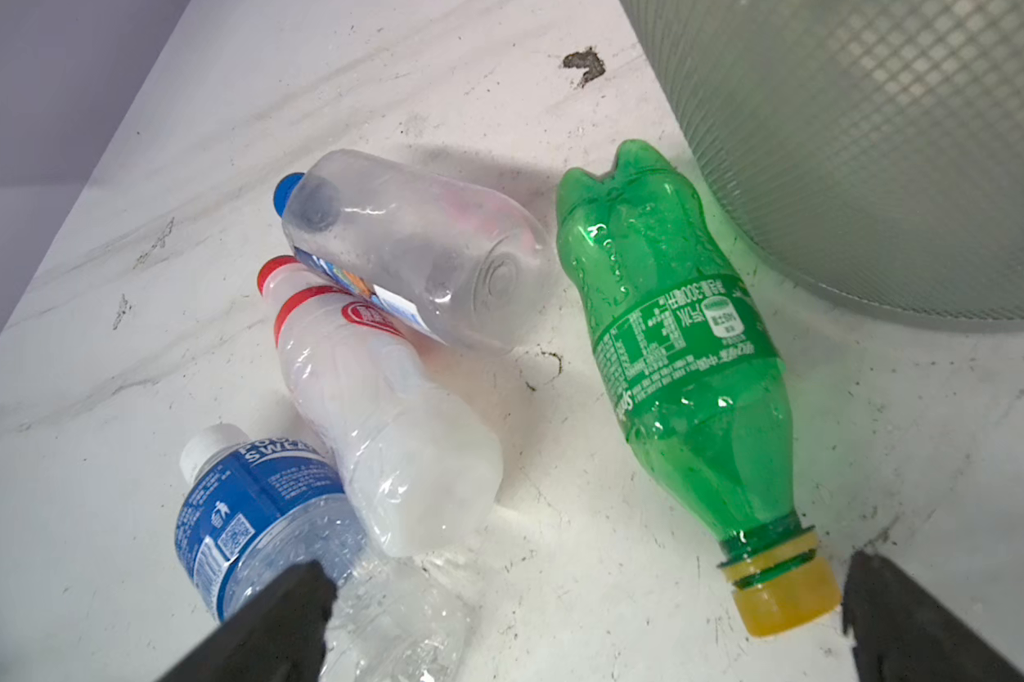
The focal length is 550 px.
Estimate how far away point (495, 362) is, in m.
0.270
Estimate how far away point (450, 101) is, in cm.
36.0
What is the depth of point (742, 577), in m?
0.161
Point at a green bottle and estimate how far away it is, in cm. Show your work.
Pixel: (684, 352)
Edge pixels: (619, 421), (778, 356)
Size in the image = sqrt((778 - 619)^2 + (421 - 356)^2) = 172 px
True size: about 5.4 cm
Depth = focal length * true size / size in the image = 550 * 5.4 / 172 = 17.3 cm
